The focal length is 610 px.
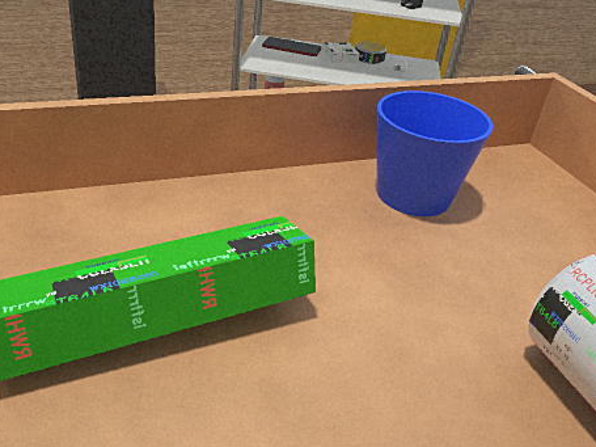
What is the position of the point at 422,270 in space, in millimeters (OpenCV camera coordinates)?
(91, 34, 452)

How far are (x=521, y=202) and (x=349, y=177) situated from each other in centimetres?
15.2

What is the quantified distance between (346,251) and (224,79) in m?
2.541

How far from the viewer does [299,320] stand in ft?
1.297

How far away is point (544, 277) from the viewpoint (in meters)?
0.463

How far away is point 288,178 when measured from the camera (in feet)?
1.756

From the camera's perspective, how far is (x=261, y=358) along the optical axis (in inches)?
14.39

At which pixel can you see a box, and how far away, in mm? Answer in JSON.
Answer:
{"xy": [139, 295], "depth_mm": 332}

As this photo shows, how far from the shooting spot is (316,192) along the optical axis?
52.3 centimetres

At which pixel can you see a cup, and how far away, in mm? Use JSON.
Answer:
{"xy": [423, 161], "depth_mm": 471}

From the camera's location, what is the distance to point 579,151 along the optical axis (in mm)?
587

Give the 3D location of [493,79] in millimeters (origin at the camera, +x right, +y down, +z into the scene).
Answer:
(183, -135, 583)

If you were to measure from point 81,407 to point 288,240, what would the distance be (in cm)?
14.8

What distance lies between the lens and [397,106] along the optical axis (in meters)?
0.524

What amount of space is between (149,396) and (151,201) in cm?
19.1

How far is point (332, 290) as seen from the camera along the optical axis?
42.3cm
